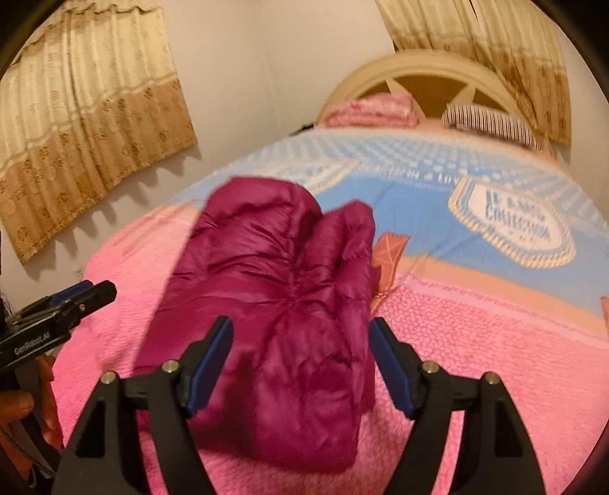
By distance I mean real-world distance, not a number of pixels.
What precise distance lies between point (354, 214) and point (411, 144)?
0.75 meters

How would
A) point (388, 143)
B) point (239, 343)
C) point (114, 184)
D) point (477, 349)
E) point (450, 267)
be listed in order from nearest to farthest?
1. point (239, 343)
2. point (477, 349)
3. point (450, 267)
4. point (388, 143)
5. point (114, 184)

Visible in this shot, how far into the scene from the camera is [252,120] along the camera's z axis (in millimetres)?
1776

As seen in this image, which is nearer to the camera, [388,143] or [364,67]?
[388,143]

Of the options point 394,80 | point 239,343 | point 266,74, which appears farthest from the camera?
point 266,74

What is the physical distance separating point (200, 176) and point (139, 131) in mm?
614

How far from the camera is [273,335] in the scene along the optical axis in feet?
0.47

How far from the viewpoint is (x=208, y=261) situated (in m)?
0.23

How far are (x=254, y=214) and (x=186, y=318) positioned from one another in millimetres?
127

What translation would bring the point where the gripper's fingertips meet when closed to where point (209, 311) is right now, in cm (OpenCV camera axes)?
(-6.9, 0.3, 3.6)

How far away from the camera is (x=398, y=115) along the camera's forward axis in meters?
1.03

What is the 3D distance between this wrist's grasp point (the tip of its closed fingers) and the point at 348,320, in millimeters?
42

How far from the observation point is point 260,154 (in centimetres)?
96.0

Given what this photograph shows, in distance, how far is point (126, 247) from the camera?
48.6cm

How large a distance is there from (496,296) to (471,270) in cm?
5.2

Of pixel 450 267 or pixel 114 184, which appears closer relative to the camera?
pixel 450 267

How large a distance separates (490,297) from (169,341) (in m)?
0.33

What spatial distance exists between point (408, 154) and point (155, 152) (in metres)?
1.40

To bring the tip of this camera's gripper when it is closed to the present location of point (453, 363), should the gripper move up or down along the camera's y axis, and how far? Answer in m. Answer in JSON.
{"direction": "down", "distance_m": 0.058}

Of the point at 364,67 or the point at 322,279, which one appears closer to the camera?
the point at 322,279

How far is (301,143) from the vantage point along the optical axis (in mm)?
979

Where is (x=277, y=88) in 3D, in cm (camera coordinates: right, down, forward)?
(-19.5, -160.8, 174.4)

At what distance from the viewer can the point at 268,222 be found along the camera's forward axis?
229mm

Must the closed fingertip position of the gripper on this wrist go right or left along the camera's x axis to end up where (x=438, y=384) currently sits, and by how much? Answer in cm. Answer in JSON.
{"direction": "right", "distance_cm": 4.6}

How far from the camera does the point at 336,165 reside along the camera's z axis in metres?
0.62

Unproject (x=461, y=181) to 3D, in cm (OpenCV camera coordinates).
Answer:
(40.2, -19.2, 44.5)

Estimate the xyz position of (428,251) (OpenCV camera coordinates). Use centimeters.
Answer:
(18.0, -1.1, 28.6)
